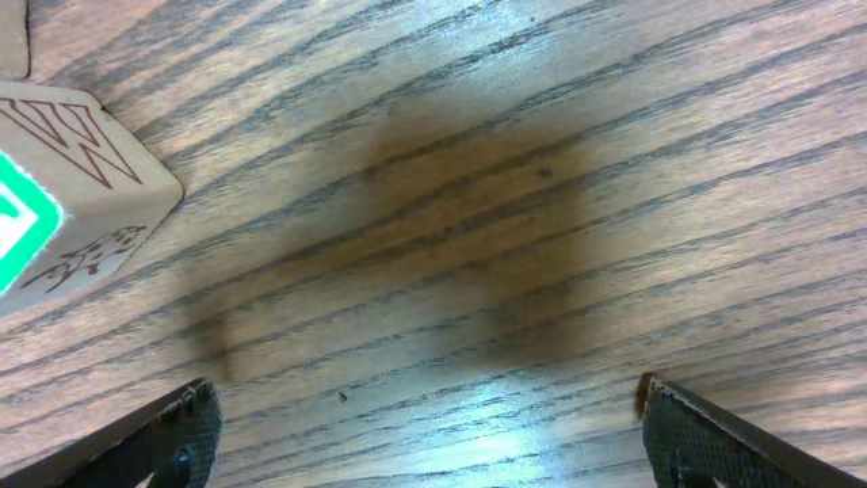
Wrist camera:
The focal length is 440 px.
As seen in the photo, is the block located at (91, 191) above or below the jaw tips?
above

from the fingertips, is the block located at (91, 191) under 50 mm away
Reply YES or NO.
NO

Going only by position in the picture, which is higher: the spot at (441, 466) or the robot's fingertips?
the robot's fingertips

